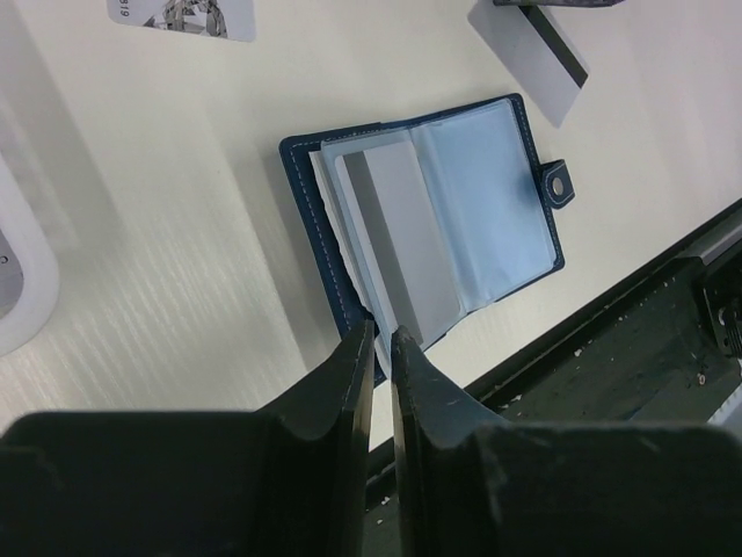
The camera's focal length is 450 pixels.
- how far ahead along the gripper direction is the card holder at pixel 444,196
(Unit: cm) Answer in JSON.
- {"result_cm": 9.1}
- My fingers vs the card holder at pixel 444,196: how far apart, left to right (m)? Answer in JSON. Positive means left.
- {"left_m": -0.031}
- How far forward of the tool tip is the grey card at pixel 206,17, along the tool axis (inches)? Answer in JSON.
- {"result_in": 4.5}
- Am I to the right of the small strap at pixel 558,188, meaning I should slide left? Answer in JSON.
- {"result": false}
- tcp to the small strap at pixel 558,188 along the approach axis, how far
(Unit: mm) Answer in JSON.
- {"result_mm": 122}
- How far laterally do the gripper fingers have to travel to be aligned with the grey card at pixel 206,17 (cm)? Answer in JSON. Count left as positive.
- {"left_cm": 7.0}
